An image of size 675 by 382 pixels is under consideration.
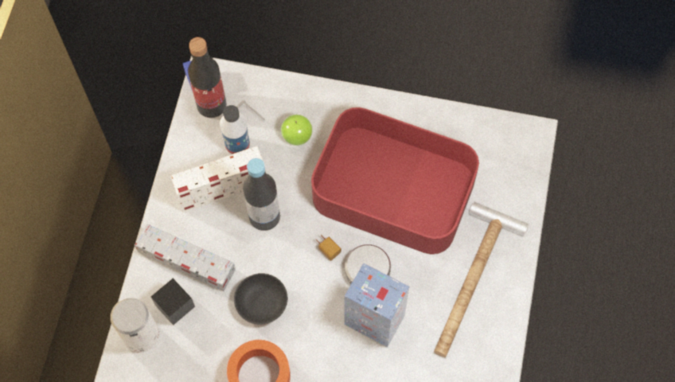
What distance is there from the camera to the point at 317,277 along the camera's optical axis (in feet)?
6.884

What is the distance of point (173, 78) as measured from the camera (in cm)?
296.8

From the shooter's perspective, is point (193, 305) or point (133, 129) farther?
point (133, 129)

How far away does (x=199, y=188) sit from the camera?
6.835 ft

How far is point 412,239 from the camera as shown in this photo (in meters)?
2.077

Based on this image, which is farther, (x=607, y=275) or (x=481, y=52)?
(x=481, y=52)

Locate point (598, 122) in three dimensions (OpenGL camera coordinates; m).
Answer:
(0.674, 0.177, -2.908)

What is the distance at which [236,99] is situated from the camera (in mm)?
2248

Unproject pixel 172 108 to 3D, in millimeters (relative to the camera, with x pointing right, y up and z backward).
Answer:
(-429, 214, -2932)

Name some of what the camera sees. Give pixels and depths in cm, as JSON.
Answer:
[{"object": "bottle", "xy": [261, 196], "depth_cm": 199.9}]

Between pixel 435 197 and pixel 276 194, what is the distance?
1.053 ft

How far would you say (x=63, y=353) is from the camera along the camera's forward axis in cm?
267.4

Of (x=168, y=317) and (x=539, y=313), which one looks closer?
(x=168, y=317)

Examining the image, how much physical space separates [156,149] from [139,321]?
1010 millimetres

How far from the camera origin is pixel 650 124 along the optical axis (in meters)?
2.904

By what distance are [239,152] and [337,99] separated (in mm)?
255

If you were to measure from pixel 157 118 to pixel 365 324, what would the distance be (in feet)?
3.767

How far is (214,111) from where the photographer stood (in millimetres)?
2208
